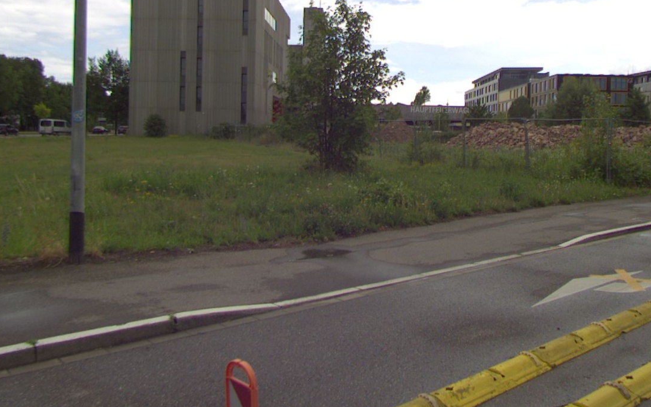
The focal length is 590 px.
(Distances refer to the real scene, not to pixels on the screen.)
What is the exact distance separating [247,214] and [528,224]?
185 inches

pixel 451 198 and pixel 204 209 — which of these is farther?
pixel 451 198

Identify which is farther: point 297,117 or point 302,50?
point 302,50

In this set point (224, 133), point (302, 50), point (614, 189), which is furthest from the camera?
point (224, 133)

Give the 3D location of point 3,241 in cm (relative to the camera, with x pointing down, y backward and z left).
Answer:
(42, -721, 382)

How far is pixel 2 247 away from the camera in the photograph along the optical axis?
691cm

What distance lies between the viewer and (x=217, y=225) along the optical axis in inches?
333

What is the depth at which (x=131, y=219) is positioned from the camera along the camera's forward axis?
8798mm

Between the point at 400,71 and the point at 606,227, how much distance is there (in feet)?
30.0

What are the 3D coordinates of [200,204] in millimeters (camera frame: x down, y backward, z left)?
(12, -10787, 2251)

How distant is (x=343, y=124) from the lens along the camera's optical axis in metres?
17.3

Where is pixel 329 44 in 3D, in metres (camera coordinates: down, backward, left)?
(-4.53, -17.22, -0.14)

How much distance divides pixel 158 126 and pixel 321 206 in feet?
236

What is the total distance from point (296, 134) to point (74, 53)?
37.5ft

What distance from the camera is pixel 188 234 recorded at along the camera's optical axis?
25.5 ft

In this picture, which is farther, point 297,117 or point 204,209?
point 297,117

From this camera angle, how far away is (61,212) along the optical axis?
9380 mm

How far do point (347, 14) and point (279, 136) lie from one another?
4089 mm

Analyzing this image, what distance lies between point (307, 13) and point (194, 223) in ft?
37.7

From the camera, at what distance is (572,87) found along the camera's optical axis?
7154 cm

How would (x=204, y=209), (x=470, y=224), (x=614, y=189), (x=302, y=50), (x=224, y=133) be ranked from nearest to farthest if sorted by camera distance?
(x=204, y=209)
(x=470, y=224)
(x=614, y=189)
(x=302, y=50)
(x=224, y=133)

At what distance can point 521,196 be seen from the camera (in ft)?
40.7

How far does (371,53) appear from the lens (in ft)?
57.7
